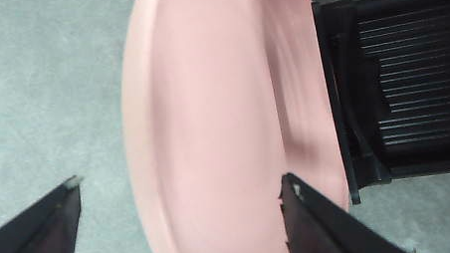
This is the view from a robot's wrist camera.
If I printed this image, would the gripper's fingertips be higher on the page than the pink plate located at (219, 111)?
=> No.
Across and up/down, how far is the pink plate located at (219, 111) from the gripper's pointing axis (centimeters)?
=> You'd move 1.8 cm to the right and 2.0 cm down.
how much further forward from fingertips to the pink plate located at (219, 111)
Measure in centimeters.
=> The pink plate located at (219, 111): 9.7 cm.
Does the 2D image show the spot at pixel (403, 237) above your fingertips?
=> No.
